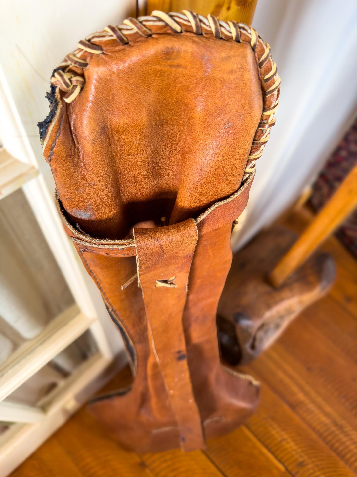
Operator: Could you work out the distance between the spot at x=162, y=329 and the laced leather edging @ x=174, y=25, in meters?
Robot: They're about 0.381 metres apart.
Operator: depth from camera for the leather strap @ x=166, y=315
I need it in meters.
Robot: 0.583 metres.
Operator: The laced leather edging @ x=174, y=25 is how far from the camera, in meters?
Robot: Around 0.399 metres.
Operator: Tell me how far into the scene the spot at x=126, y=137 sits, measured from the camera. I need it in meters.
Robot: 0.458 metres from the camera.
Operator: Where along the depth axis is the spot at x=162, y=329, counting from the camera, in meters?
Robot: Somewhere near 0.600 metres.
